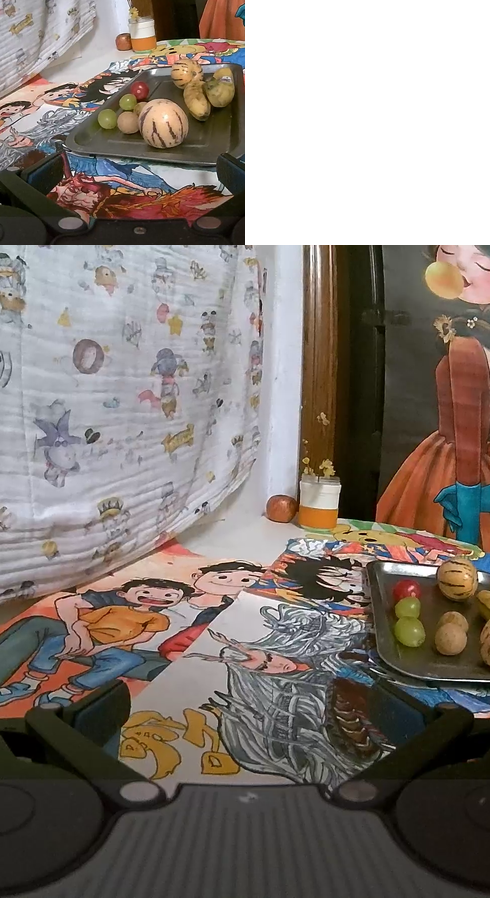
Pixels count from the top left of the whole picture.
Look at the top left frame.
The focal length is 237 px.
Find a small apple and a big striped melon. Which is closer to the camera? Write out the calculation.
Small apple: at (123, 41), depth ~ 75.2 cm
Big striped melon: at (163, 123), depth ~ 21.9 cm
Depths: 21.9 < 75.2
Answer: big striped melon
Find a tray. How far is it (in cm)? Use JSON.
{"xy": [228, 130], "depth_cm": 24.3}
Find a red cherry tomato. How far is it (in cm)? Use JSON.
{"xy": [138, 89], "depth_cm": 35.9}
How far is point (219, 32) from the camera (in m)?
0.867
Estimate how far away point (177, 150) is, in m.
0.229
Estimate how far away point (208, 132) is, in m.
0.249
